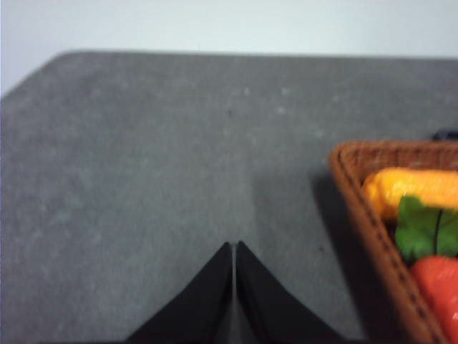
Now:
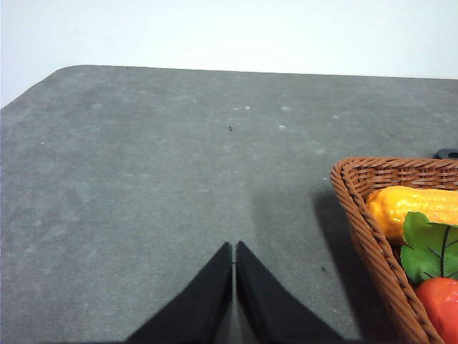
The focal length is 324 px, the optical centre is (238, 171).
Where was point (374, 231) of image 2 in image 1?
[369, 214]
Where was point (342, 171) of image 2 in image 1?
[340, 155]
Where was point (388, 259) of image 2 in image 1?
[382, 240]
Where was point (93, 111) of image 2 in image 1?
[92, 97]
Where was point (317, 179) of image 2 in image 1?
[316, 162]
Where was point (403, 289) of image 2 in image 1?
[397, 268]
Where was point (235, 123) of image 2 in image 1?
[234, 107]
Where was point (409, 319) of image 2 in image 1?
[402, 296]
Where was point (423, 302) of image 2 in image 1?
[416, 278]
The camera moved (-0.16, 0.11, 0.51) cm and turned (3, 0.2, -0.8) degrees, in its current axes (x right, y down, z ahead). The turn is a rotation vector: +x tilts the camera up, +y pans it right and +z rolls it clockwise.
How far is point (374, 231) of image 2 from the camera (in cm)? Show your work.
Same point in image 1: (369, 214)
Lens distortion: small
Without the rotation = (369, 214) rotated by (-3, -0.2, 0.8) degrees = (368, 233)
Disparity in x = 368 − 374 = -6 px, too small to triangulate
Depth ≈ 21.3 cm
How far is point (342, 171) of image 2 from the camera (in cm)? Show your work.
Same point in image 1: (340, 155)
Lens distortion: small
Without the rotation = (340, 155) rotated by (-3, -0.2, 0.8) degrees = (339, 173)
Disparity in x = 339 − 342 = -3 px, too small to triangulate
Depth ≈ 27.3 cm
